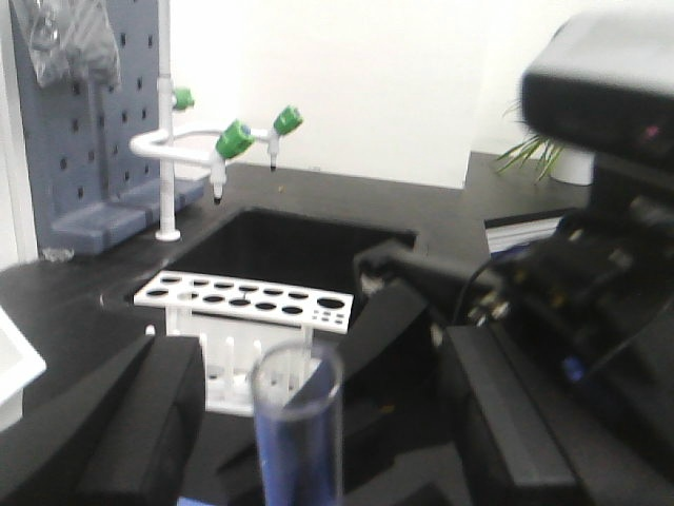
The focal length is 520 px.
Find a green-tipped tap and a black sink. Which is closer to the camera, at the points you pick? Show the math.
Green-tipped tap: at (226, 141), depth ≈ 74.0 cm
Black sink: at (285, 247), depth ≈ 116.8 cm
Depths: 74.0 < 116.8
Answer: green-tipped tap
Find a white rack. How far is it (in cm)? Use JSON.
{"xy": [242, 300], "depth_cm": 54.8}
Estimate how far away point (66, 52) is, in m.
0.726
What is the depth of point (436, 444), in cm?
21.8
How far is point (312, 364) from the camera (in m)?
0.143
